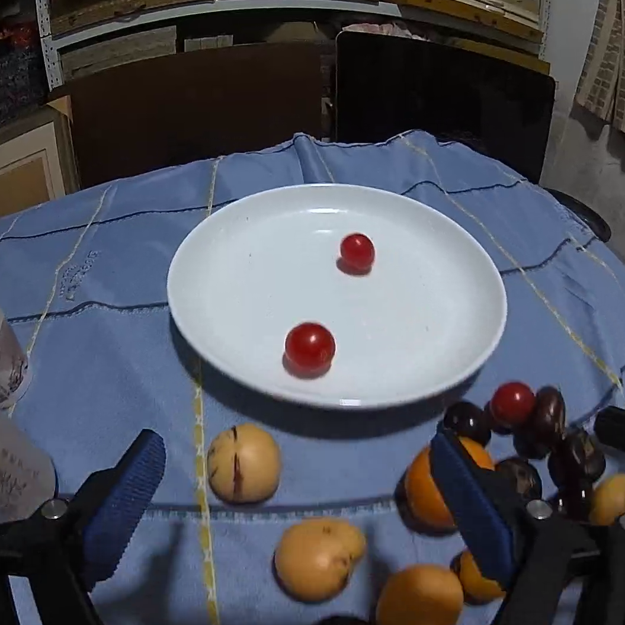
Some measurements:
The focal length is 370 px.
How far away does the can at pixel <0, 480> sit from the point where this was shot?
5.0 inches
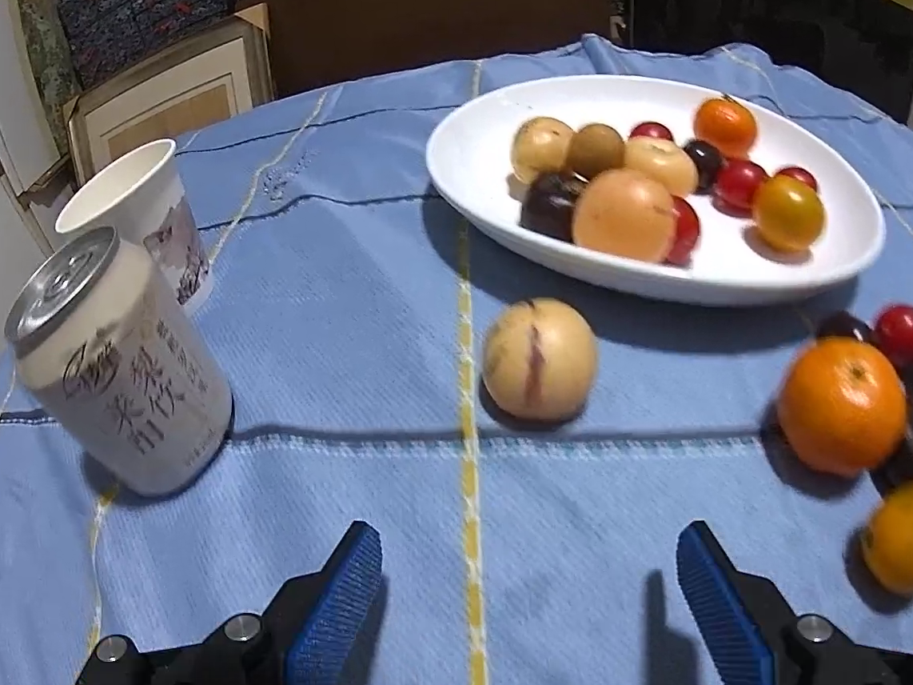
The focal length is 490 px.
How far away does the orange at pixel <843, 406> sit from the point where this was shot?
5.1 inches
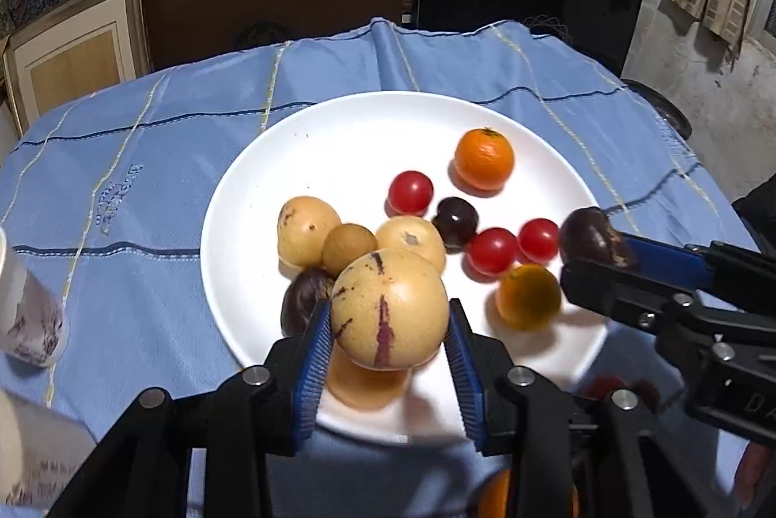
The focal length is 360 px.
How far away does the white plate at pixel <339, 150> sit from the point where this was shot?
10.6 inches
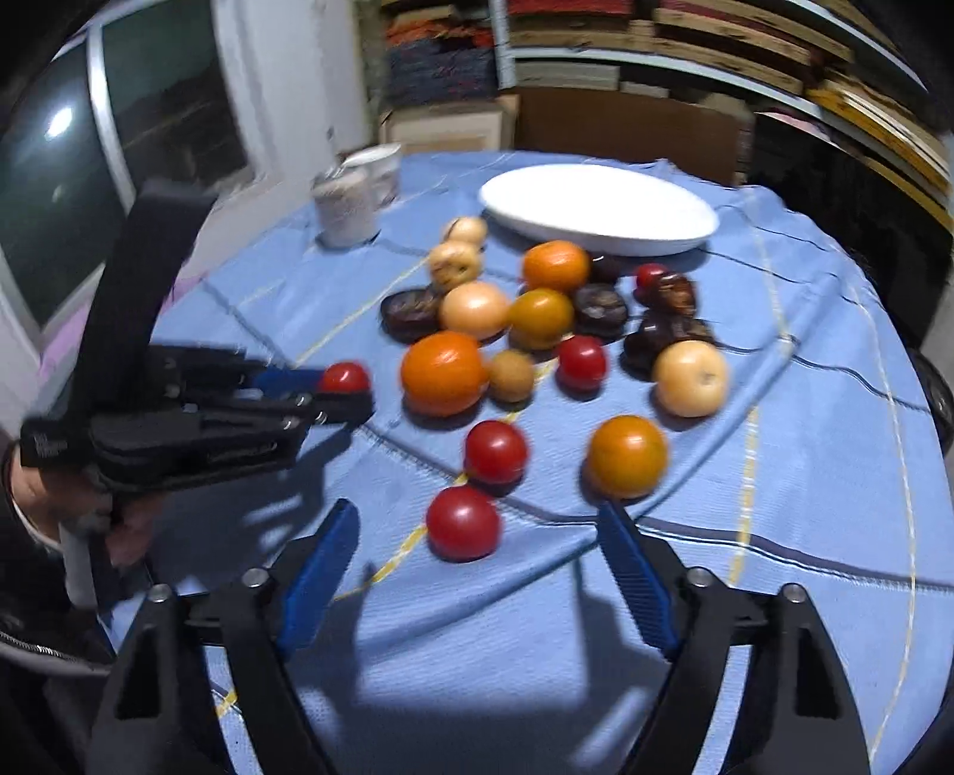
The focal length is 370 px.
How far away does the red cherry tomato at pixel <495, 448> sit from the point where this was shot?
6.2 inches
